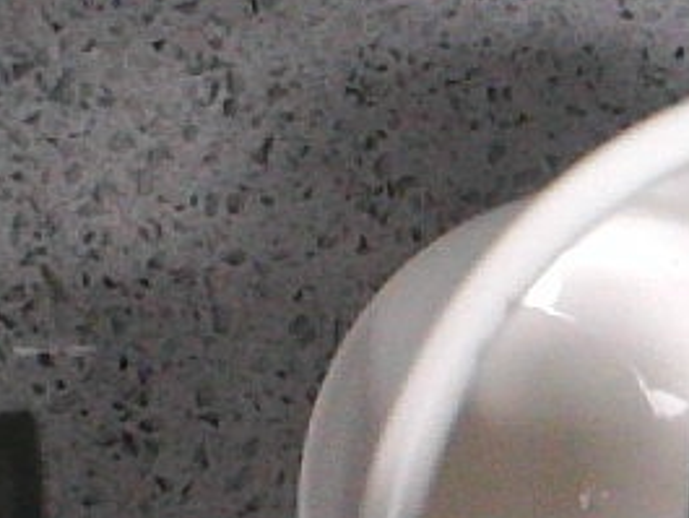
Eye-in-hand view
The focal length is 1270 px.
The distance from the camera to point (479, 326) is 4 inches.
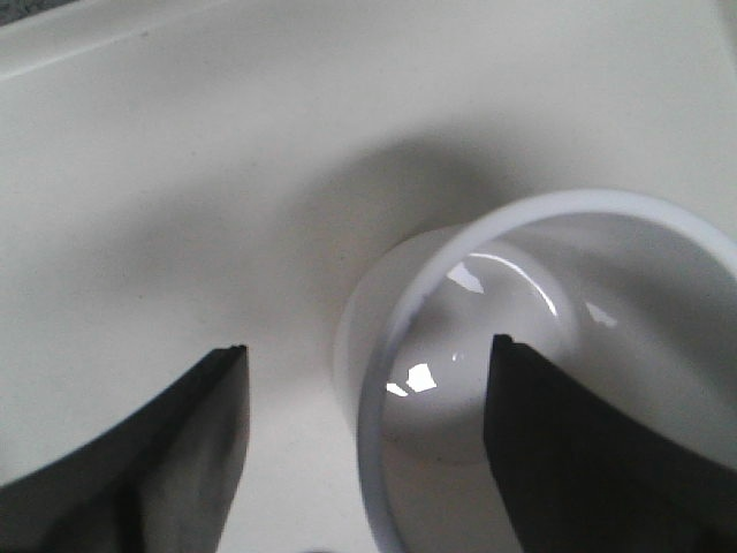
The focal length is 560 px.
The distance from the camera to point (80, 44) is 7 inches.
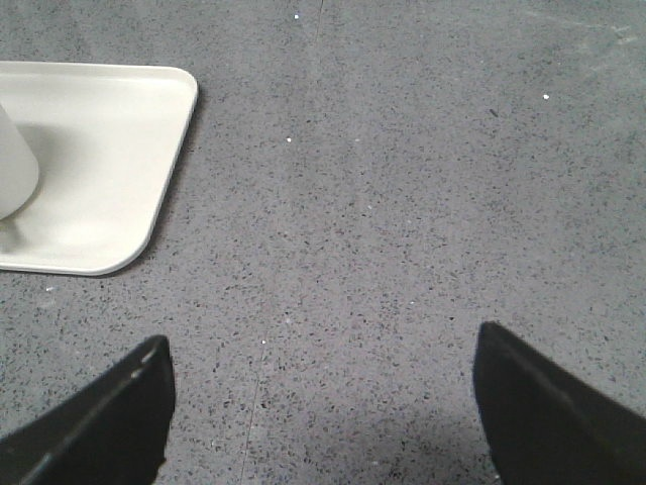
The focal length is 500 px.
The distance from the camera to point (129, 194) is 15 inches.
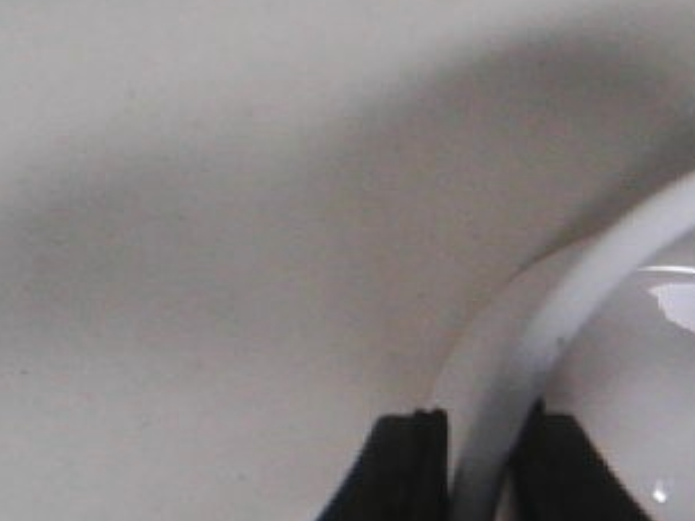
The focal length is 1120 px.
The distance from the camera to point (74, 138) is 7 inches.
